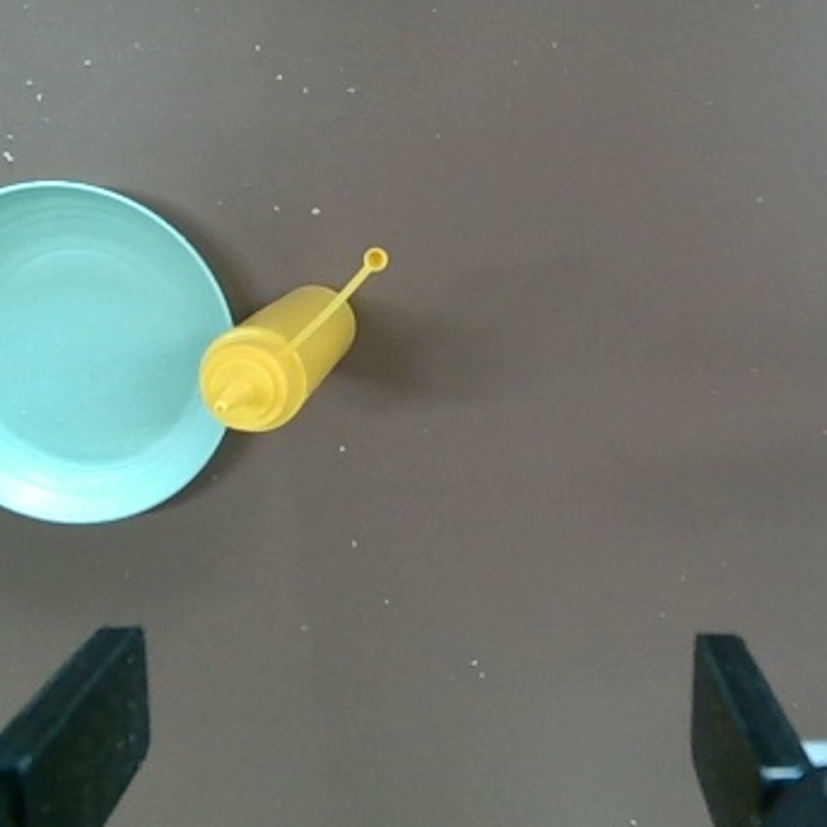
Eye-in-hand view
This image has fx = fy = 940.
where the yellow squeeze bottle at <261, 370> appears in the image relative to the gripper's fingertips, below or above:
Above.
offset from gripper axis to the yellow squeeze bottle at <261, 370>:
Left: 8 cm; up: 1 cm.
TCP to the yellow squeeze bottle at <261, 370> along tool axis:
23 cm.
